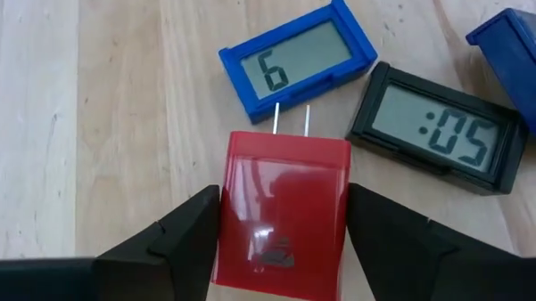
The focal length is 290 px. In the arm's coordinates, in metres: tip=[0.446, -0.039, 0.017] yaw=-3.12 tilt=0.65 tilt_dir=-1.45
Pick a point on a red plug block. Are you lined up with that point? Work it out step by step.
Red plug block: pixel (285, 179)
Spot straight below the gripper: (280, 194)
Gap right in the image ≈ 0.001 m
Gap up in the image ≈ 0.004 m
Image right, in the arm's axes = (cos(yaw), sin(yaw)) = (cos(-3.12), sin(-3.12)) = (-1.000, -0.022)
Image up, in the arm's axes = (-sin(yaw), cos(yaw)) = (0.022, -1.000)
Move = gap right × image right + gap up × image up = 0.001 × (-1.000, -0.022) + 0.004 × (0.022, -1.000) = (-0.001, -0.004) m
Goal = tip + move = (0.446, -0.039) + (-0.001, -0.004) = (0.445, -0.043) m
Length of the move = √((-0.001)² + (-0.004)²) = 0.004 m
Lined up (within 0.02 m)? 0.004 < 0.02, so yes
